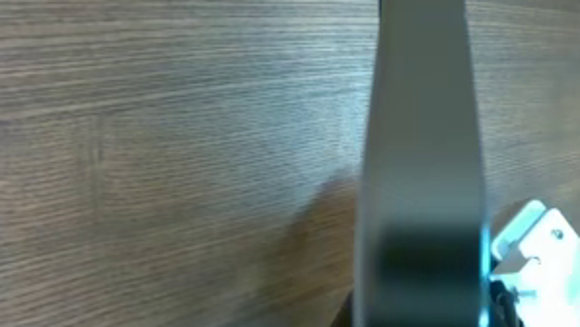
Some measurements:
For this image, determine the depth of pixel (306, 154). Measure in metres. The camera is 0.326 m from pixel (306, 154).
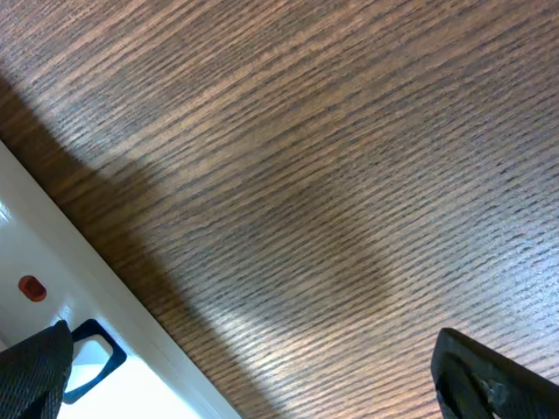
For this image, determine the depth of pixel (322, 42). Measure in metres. The camera is 0.097 m from pixel (322, 42).
